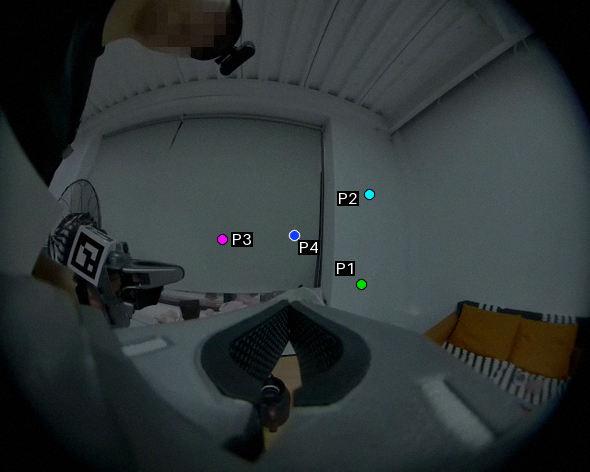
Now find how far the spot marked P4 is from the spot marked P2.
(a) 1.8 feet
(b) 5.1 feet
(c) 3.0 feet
c
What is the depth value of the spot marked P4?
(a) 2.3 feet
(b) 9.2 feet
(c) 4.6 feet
c
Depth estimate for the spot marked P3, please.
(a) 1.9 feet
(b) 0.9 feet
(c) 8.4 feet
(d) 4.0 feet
d
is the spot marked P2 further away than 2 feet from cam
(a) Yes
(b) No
a
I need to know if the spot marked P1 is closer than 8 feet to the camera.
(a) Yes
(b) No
a
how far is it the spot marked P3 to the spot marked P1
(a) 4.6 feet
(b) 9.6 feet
a
